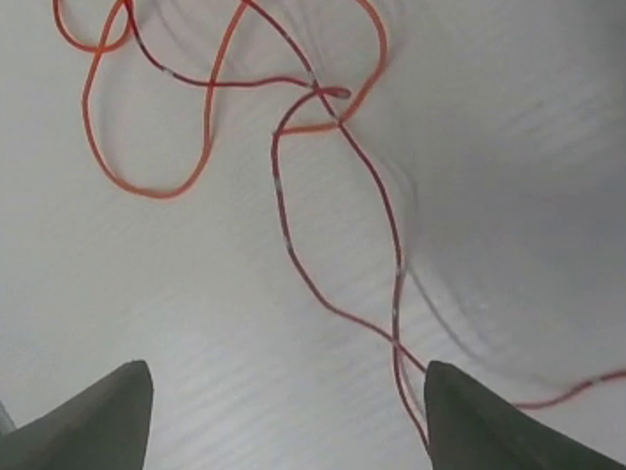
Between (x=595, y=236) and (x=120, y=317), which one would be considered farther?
(x=120, y=317)

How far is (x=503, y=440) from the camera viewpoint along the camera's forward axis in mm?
100

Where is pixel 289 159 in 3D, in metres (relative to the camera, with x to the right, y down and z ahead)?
(-0.008, -0.025, 0.225)

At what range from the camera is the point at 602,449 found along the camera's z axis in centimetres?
20.4

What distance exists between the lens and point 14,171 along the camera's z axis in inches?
10.57

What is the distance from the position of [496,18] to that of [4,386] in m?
0.247

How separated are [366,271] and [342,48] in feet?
0.226

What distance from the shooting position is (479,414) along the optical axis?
11.3 centimetres

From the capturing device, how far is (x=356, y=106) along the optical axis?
0.704 ft

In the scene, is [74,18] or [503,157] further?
[74,18]

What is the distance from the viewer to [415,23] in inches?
8.04

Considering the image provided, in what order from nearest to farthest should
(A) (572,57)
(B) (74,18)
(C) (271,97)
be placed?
(A) (572,57) → (C) (271,97) → (B) (74,18)

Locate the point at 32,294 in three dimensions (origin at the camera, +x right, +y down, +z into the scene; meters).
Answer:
(-0.116, 0.024, 0.277)

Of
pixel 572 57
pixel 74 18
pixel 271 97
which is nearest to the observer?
pixel 572 57

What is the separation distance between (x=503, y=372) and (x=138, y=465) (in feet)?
0.396

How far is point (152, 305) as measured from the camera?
25.5 cm

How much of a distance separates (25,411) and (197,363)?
3.83 inches

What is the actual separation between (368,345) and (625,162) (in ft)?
0.307

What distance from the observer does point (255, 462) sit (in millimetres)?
251

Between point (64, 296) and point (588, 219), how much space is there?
19.5cm

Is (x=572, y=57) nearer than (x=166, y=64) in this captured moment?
Yes

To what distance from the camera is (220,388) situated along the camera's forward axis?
9.86 inches

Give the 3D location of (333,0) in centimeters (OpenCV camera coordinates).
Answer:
(0.6, -6.9, 21.2)
